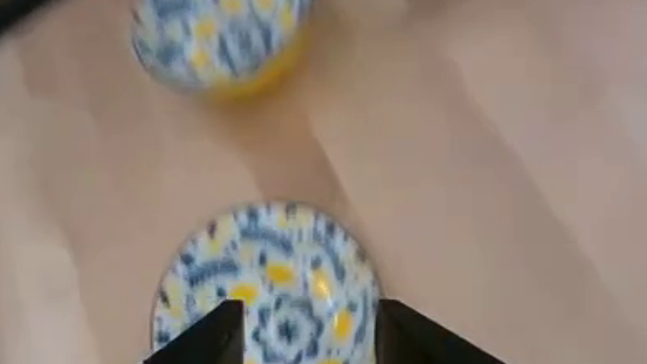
Which is nearer to the camera, would you say: the point at [465, 182] or the point at [47, 272]?
A. the point at [465, 182]
B. the point at [47, 272]
A
Which is nearer to the camera, would you say: the point at [316, 336] or the point at [212, 136]?
A. the point at [212, 136]
B. the point at [316, 336]
B
Find the distance between the point at [316, 336] and the point at [636, 60].
A. 0.231 metres
B. 0.057 metres
C. 0.115 metres
D. 0.028 metres
A
How far off is the point at [636, 60] from whoever took this picture?
A. 0.205 metres
B. 0.318 metres
B
The point at [500, 139] — depth?
A. 0.321 metres
B. 0.209 metres
A
Find the distance between the point at [126, 278] and the point at [47, 272].
A. 0.033 metres
B. 0.070 metres
C. 0.016 metres
D. 0.146 metres
B
How far off is the point at [212, 136] from the point at [465, 182]?
A. 0.170 metres
B. 0.324 metres
A
